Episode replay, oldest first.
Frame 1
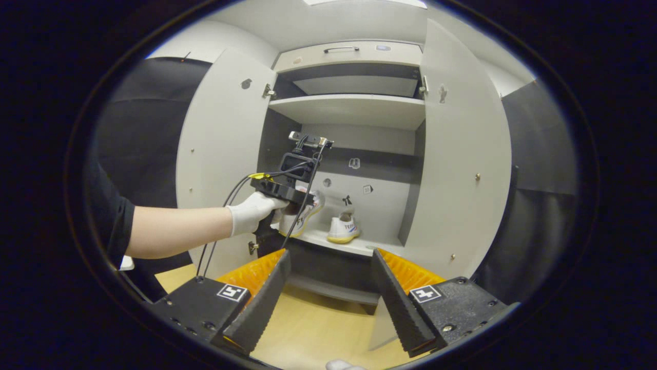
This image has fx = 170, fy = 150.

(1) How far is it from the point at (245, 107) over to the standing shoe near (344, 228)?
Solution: 49.2 centimeters
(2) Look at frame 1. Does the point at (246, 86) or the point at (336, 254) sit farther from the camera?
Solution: The point at (336, 254)
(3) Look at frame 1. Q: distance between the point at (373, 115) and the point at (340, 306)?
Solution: 77.4 centimeters
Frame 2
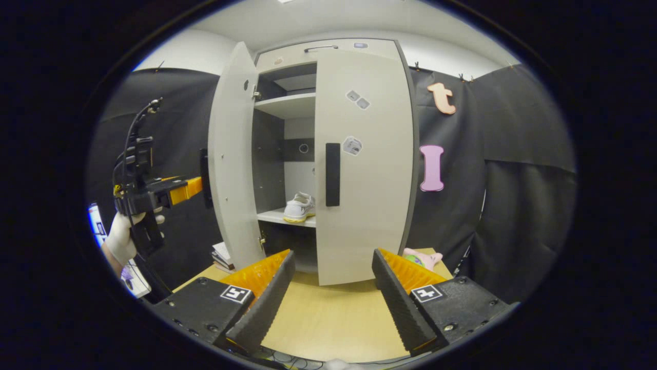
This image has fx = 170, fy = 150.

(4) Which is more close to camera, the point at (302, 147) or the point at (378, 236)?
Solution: The point at (378, 236)
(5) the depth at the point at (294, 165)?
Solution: 75.7 centimeters
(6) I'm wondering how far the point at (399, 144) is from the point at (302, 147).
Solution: 47.5 centimeters
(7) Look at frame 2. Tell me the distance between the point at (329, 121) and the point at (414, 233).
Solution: 97.3 centimeters
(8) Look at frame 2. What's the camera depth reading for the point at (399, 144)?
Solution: 37.4 centimeters
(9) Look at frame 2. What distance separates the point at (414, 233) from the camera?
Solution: 95.0 centimeters
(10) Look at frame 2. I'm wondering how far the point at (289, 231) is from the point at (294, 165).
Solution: 36.8 centimeters
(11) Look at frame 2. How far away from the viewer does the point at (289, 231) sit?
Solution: 77.4 centimeters
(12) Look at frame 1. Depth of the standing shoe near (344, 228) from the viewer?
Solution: 44.8 centimeters
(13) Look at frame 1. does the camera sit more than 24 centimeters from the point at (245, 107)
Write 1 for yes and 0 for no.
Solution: 1
